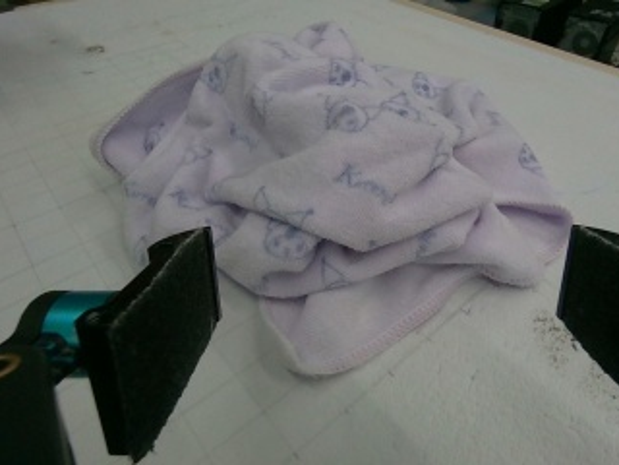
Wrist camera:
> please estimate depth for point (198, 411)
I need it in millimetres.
156
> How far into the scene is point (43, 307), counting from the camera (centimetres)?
7.9
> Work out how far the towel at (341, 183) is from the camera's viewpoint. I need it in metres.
0.169
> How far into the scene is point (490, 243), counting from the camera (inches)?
7.2
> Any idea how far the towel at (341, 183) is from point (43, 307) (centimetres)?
11.4
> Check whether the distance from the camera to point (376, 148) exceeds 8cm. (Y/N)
Y.
